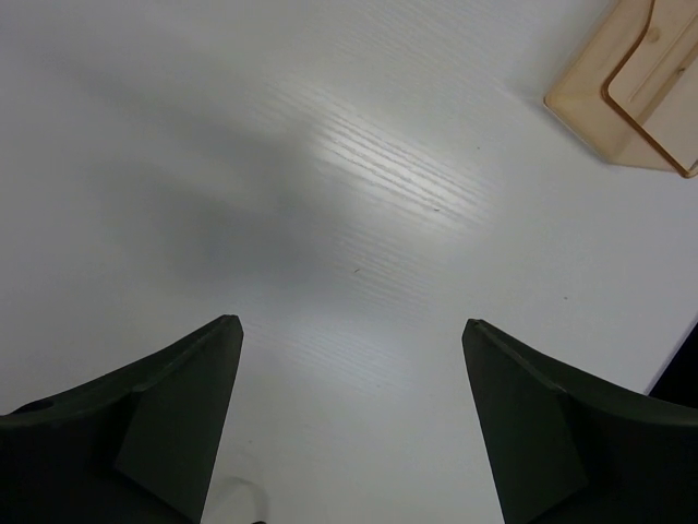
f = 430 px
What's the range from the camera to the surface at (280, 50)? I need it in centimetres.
It's roughly 25.0 cm from the lens.
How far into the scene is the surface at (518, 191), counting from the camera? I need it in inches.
Roughly 11.5 in.
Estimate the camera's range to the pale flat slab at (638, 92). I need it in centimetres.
Roughly 28.4 cm.
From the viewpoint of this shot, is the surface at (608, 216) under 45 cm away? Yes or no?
yes
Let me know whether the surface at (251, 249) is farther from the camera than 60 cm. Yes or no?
no
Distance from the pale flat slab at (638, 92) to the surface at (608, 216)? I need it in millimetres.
Best guess: 84 mm.
